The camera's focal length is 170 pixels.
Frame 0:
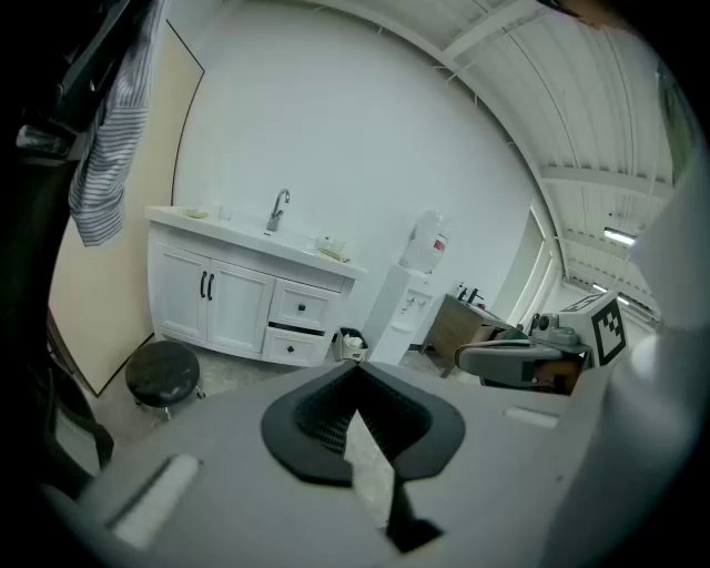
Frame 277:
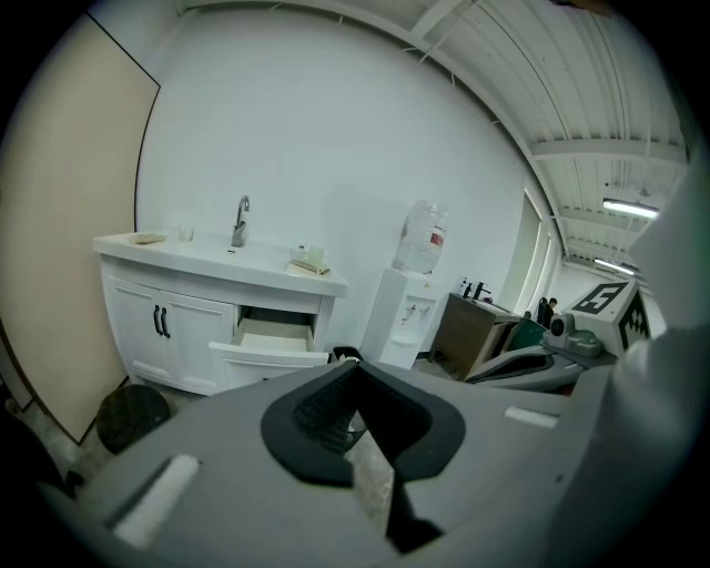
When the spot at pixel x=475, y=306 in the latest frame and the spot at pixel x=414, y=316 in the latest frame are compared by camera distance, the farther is the spot at pixel x=475, y=306 in the latest frame.
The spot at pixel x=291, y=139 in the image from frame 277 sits 28 in from the camera.
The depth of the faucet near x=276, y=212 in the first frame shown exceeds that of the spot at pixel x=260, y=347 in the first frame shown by 7 in.
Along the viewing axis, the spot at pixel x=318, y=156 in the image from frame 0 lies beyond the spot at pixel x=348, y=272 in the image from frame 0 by 8 in.
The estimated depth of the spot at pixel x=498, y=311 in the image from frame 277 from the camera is 51 in.
